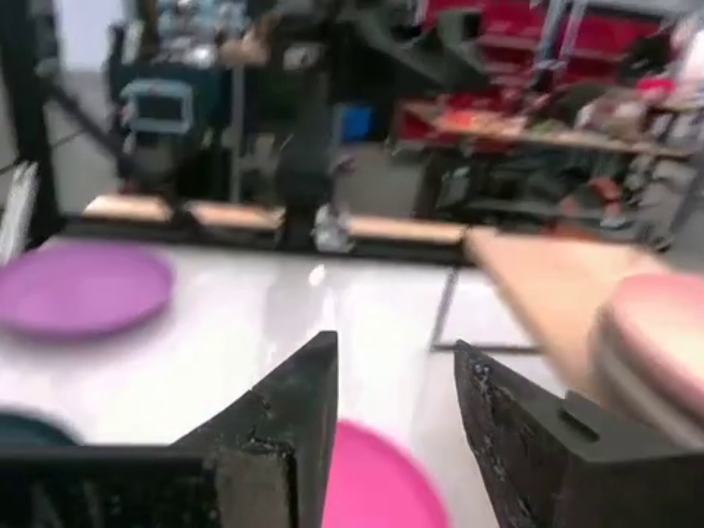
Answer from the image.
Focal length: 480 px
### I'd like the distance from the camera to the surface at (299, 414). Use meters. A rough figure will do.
0.07 meters

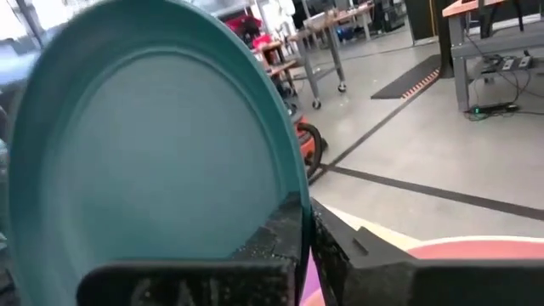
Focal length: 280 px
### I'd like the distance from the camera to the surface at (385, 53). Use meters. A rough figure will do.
4.52 meters

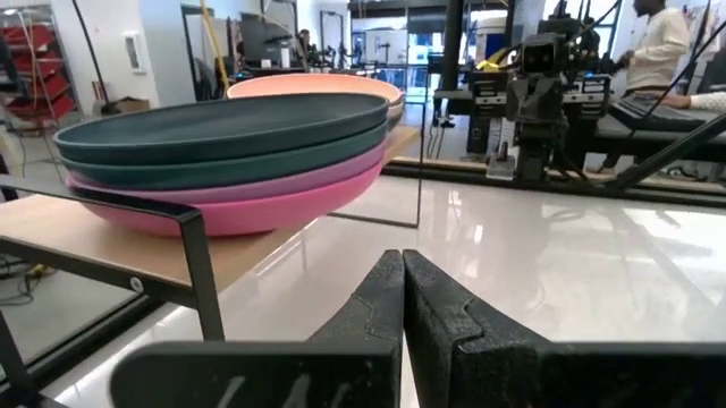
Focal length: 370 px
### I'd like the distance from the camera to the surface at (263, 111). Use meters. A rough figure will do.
0.30 meters

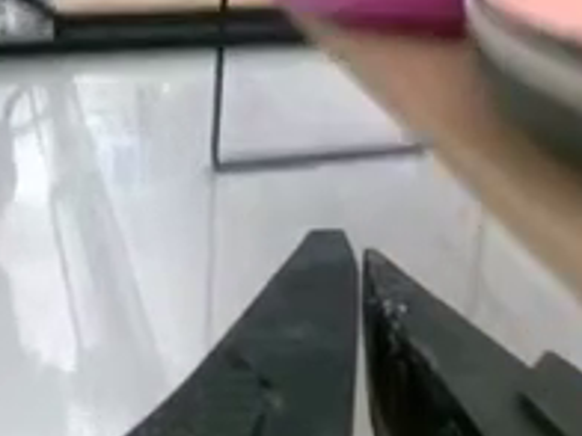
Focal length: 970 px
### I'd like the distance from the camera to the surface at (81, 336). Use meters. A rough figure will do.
0.44 meters

